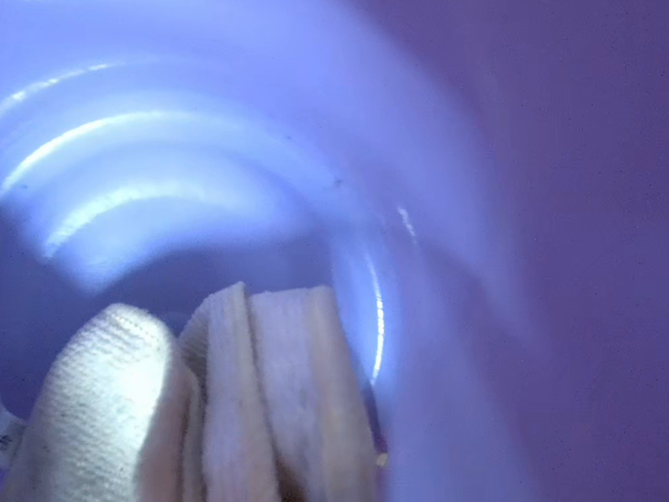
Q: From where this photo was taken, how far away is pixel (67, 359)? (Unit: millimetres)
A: Somewhere near 100 mm.
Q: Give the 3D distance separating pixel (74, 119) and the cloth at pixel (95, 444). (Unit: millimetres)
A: It's about 72 mm.
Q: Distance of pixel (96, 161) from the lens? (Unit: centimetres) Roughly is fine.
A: The camera is 10 cm from pixel (96, 161).
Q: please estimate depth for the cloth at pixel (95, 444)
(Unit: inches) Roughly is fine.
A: Maybe 4 in.
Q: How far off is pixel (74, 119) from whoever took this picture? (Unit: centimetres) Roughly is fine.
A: Maybe 9 cm.
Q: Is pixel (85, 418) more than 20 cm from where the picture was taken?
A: No.
